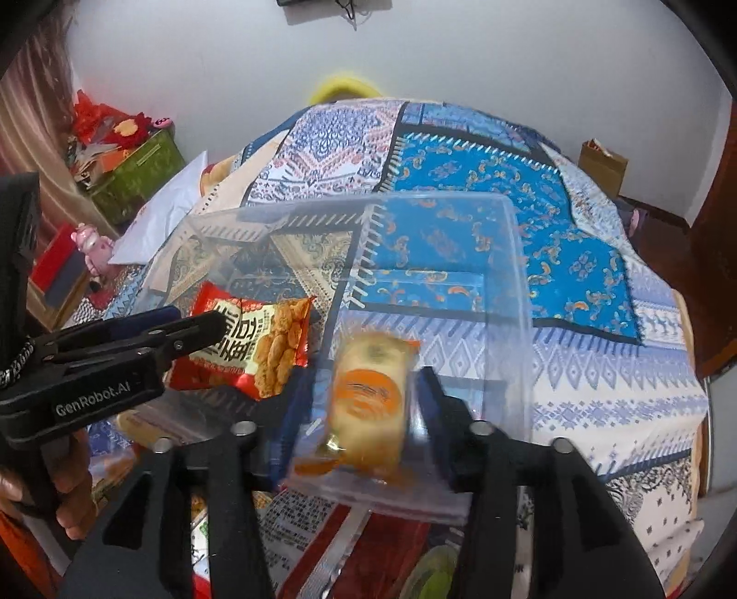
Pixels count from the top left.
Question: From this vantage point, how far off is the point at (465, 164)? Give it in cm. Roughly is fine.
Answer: 29 cm or so.

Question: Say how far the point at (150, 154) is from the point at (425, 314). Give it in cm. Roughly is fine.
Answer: Just about 160 cm.

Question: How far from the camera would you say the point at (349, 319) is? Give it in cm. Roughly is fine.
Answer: Depth: 21 cm.

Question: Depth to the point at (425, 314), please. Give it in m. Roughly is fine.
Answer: Estimated at 0.19 m.

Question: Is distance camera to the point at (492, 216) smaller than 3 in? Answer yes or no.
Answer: No.

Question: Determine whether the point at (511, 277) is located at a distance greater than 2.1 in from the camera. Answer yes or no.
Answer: Yes.

